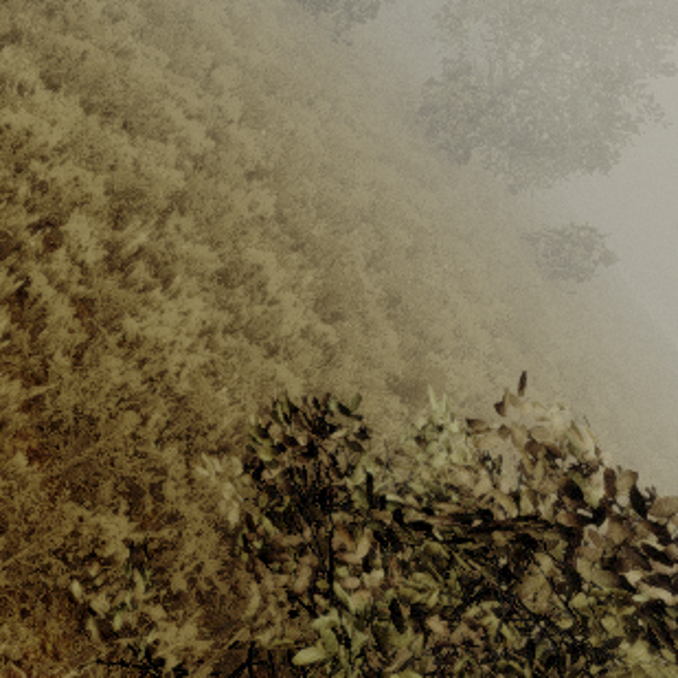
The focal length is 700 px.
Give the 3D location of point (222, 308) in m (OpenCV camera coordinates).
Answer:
(-1.18, -0.34, 6.94)

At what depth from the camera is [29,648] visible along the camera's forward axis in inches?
147

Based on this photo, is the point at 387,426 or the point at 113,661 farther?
the point at 387,426

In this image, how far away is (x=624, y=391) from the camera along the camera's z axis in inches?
744

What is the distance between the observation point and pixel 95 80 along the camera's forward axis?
7.36 m

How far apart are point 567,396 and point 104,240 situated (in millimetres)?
10867

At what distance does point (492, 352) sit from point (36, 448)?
9735 millimetres

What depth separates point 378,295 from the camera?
10.3 meters

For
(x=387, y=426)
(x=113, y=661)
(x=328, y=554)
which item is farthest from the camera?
(x=387, y=426)

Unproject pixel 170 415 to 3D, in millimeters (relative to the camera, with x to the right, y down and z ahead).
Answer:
(-1234, 524, 5088)

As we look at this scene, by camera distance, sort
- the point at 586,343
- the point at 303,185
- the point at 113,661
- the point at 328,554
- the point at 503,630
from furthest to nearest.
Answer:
the point at 586,343
the point at 303,185
the point at 113,661
the point at 328,554
the point at 503,630

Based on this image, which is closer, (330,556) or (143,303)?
(330,556)

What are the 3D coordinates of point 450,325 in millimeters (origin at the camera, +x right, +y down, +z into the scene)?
(1707, -287, 11309)

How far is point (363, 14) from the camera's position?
68.7ft

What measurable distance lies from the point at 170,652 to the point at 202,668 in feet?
1.40

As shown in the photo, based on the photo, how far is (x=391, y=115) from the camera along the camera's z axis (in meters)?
21.1

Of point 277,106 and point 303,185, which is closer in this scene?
point 303,185

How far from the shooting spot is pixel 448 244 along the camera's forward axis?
15.1 metres

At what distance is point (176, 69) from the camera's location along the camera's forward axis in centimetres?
966

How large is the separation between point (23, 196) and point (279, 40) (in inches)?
504

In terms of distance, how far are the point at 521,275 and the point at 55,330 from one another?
647 inches

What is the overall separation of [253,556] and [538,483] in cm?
285

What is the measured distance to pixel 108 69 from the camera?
700 centimetres
